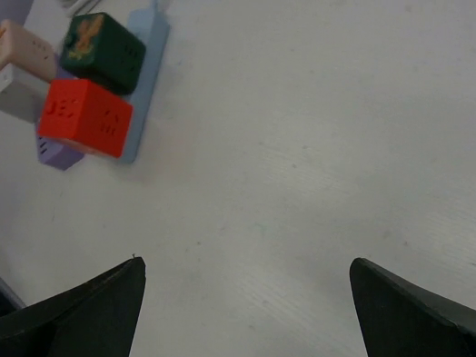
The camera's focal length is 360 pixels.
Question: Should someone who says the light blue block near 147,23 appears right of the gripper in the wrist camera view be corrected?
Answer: yes

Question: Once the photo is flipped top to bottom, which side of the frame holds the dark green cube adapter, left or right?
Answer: left

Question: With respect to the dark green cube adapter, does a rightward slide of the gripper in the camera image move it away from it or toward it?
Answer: away from it

